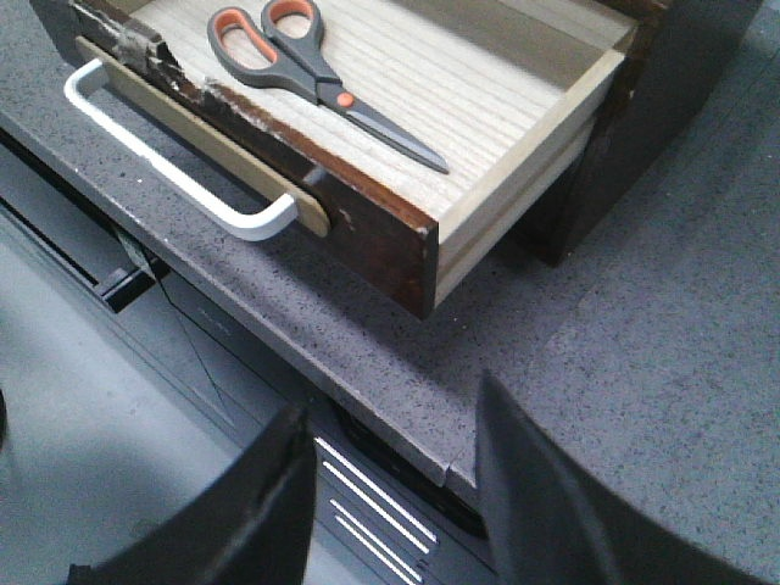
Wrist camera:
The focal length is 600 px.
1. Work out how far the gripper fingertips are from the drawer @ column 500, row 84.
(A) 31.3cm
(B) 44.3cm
(A) 31.3cm
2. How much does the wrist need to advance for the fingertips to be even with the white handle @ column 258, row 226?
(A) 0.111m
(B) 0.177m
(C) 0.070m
(B) 0.177m
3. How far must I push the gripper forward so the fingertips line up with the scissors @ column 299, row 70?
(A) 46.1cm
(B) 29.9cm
(B) 29.9cm
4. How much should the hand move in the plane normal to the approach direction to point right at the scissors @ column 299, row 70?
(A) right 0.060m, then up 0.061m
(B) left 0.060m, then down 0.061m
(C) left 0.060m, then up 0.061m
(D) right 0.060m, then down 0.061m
(C) left 0.060m, then up 0.061m
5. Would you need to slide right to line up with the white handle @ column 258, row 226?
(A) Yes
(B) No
(B) No
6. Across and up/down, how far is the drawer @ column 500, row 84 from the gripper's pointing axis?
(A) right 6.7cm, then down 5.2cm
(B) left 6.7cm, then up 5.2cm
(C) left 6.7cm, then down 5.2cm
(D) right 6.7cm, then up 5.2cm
(D) right 6.7cm, then up 5.2cm
